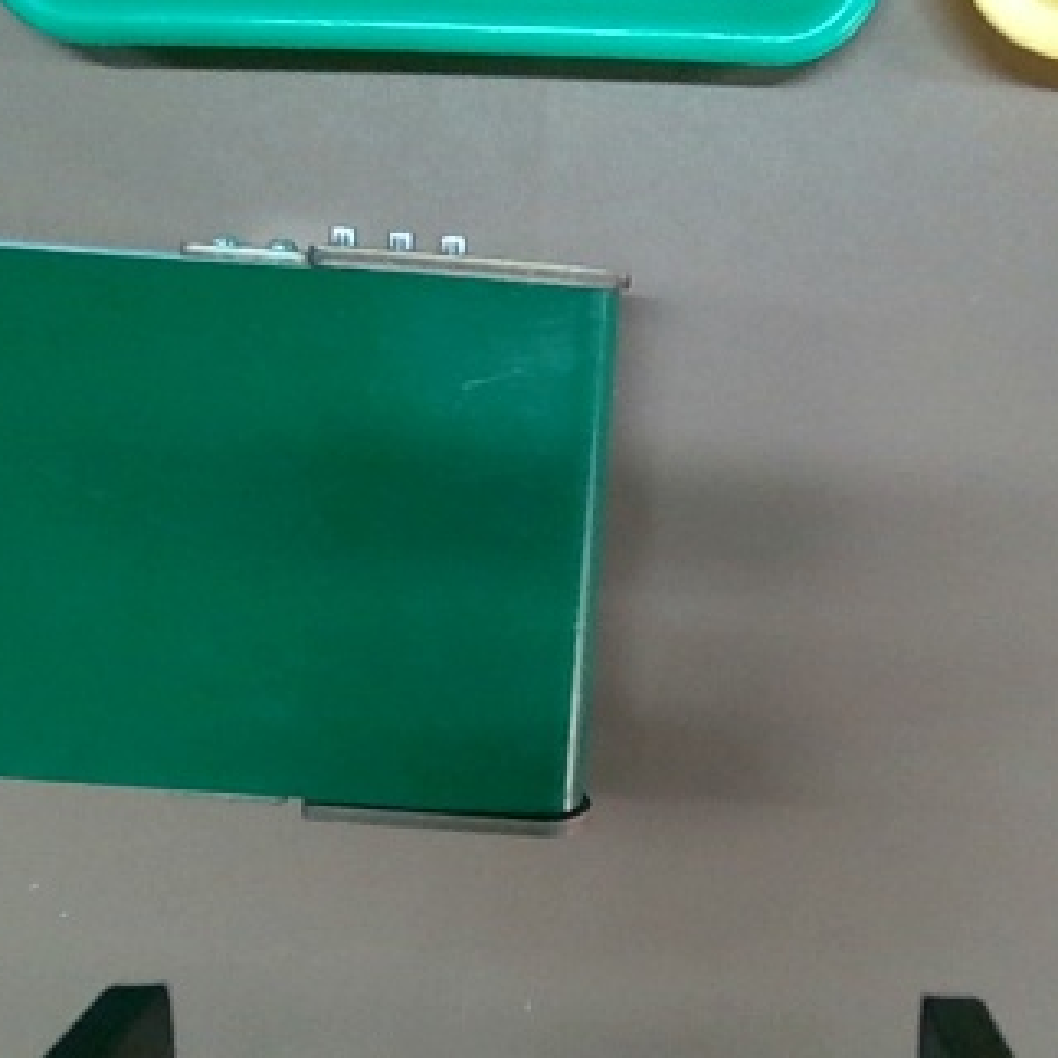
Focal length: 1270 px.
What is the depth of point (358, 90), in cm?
37.9
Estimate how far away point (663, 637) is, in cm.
42.4
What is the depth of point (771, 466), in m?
0.410
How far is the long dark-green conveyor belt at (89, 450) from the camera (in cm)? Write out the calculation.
Actual span ≈ 14.7 cm
Endpoints: (67, 780), (104, 250)
Apparent span = √((104 − 67)² + (780 − 250)²) = 531 px
Depth = focal length × actual span ÷ apparent span = 1270 × 14.7 ÷ 531 = 35.2 cm
